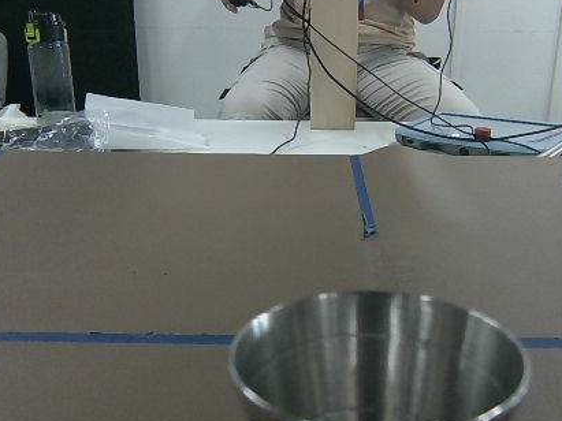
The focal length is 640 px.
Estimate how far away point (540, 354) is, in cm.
33.9
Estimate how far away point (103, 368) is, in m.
0.32
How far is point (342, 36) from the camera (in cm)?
126.9
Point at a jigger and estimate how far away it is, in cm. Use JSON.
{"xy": [382, 394], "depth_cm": 23.3}
